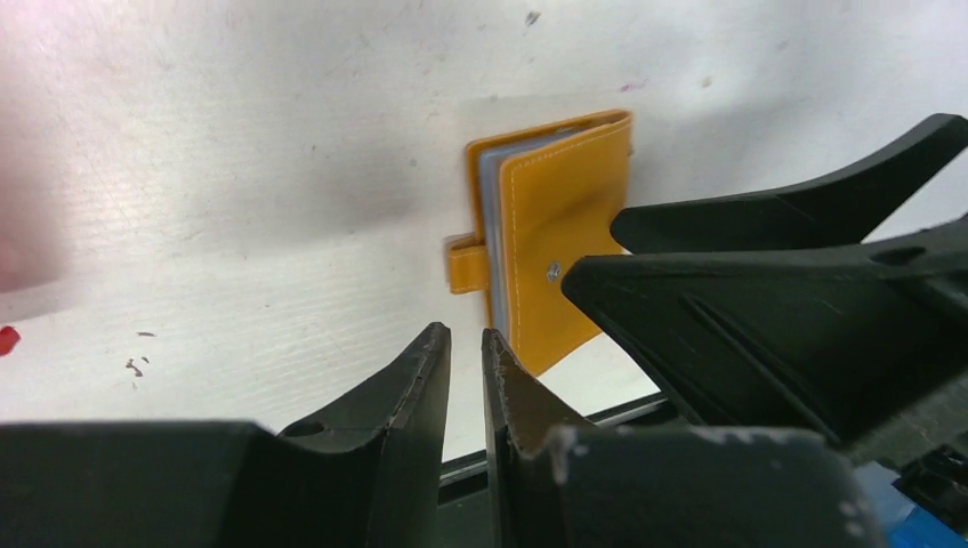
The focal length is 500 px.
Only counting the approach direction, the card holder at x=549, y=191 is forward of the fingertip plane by 6.2 centimetres.
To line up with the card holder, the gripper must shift right.
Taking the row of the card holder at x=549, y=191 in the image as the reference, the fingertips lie below it.
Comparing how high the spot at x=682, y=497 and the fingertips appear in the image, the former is lower.
